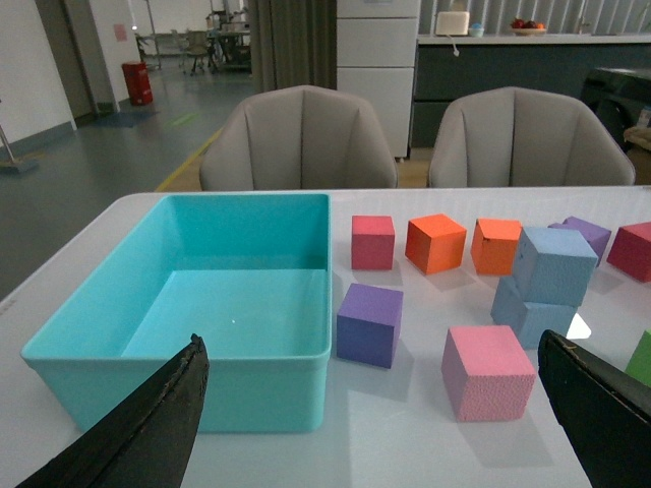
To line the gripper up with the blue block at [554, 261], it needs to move 8.5 inches to the right.
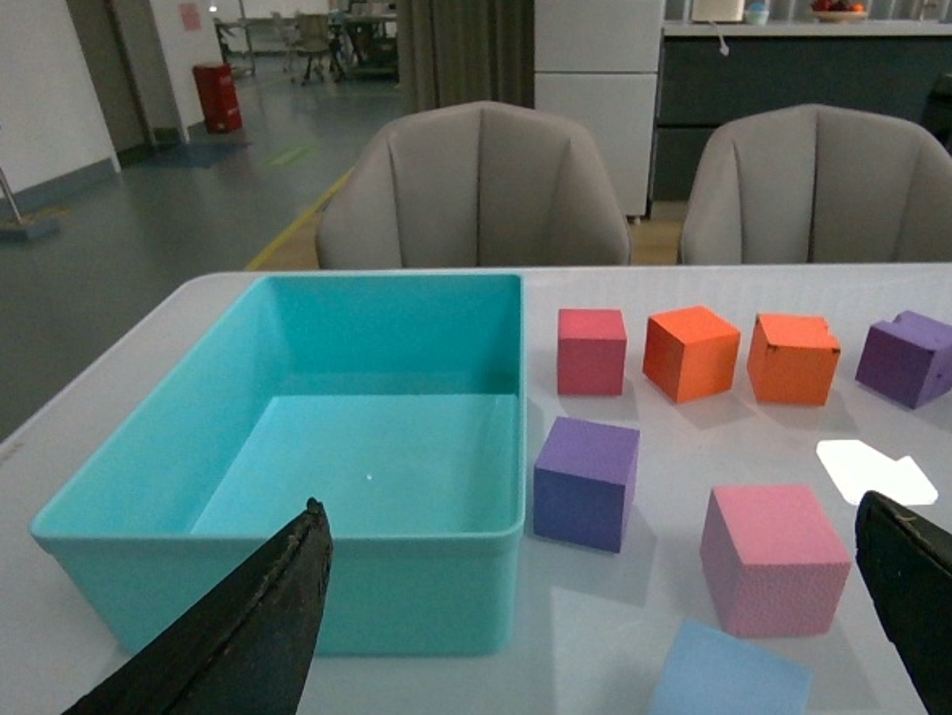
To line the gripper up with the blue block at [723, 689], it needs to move 3.2 inches to the right.
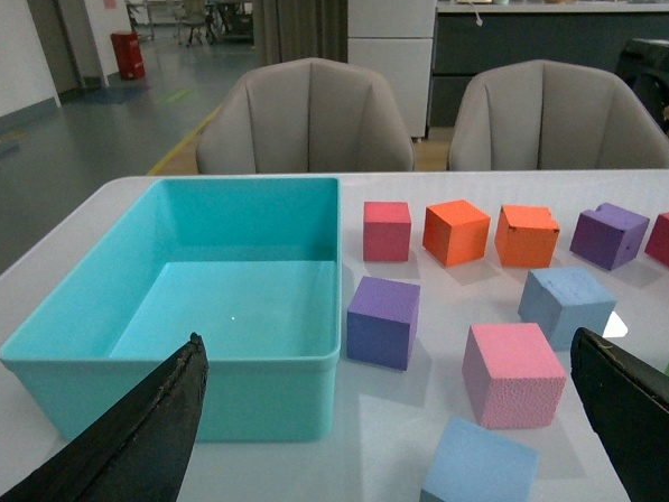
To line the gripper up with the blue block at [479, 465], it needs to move 3.2 inches to the right.
